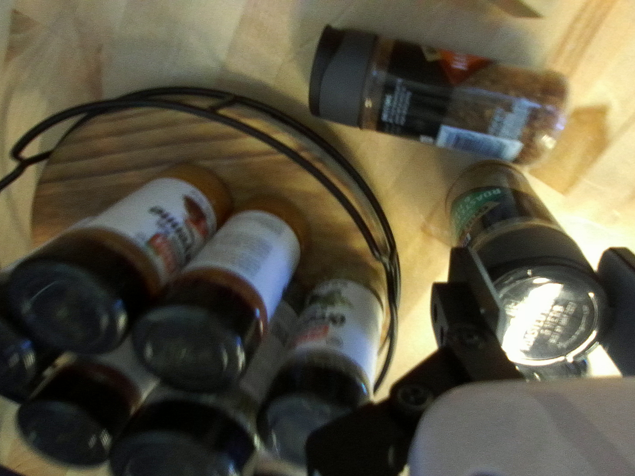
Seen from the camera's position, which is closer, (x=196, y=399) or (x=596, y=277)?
(x=596, y=277)

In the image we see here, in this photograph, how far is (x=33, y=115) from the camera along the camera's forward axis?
291mm

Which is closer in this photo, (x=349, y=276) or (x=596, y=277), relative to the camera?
(x=596, y=277)

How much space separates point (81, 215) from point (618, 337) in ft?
0.914

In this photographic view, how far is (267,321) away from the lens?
0.191 meters

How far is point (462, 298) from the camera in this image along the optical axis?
0.427 ft

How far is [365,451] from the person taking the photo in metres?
0.093

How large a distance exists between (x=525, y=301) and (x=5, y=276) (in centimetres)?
19.9

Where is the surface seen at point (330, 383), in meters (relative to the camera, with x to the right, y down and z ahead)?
(0.006, 0.057, 0.180)

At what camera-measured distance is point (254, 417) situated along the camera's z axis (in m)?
0.189

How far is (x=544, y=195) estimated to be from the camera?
0.818ft

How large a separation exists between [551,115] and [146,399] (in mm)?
206

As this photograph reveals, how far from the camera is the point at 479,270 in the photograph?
132 mm

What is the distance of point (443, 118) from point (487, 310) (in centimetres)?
11.4

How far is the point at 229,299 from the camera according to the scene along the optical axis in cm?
17.6

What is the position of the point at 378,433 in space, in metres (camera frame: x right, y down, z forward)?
(0.013, 0.041, 0.097)

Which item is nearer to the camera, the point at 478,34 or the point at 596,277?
the point at 596,277
